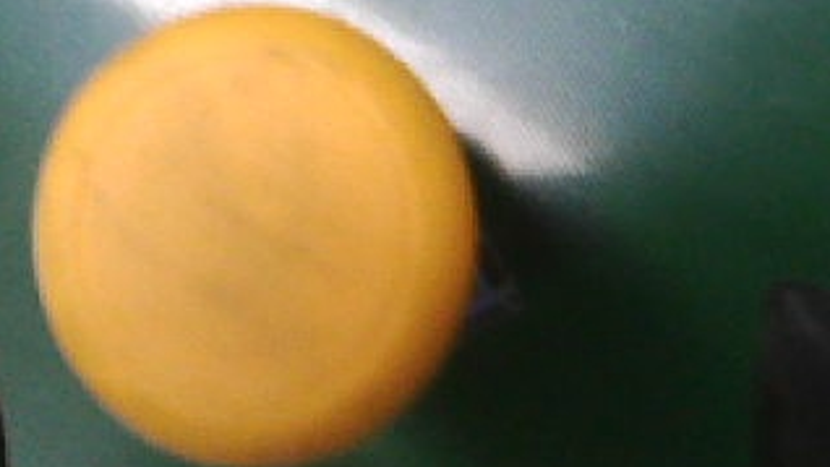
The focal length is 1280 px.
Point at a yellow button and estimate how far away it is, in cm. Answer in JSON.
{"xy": [259, 217], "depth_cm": 10.7}
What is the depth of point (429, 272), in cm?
10.6
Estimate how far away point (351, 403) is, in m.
0.105
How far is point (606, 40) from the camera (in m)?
0.177
